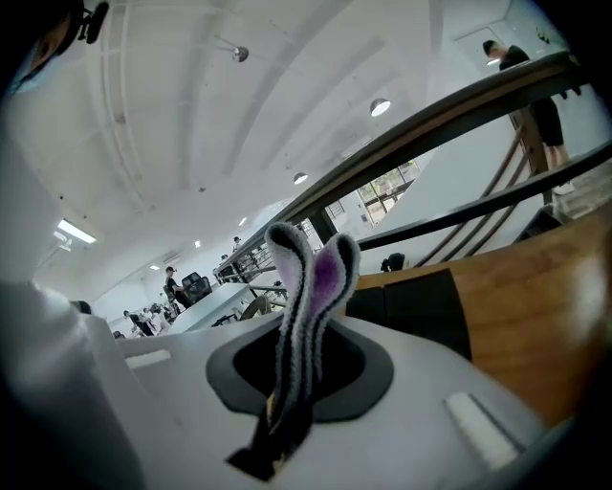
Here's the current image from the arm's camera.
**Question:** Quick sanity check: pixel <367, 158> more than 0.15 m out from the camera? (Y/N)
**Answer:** Y

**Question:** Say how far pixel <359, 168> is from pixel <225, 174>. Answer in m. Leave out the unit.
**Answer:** 5.67

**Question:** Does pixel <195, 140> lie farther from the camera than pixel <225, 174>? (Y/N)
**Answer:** N

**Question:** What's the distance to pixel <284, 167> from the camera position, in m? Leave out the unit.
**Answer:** 5.90

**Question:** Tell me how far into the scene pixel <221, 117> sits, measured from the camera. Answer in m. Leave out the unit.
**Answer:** 2.49

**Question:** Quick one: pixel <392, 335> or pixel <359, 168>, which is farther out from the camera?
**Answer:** pixel <359, 168>

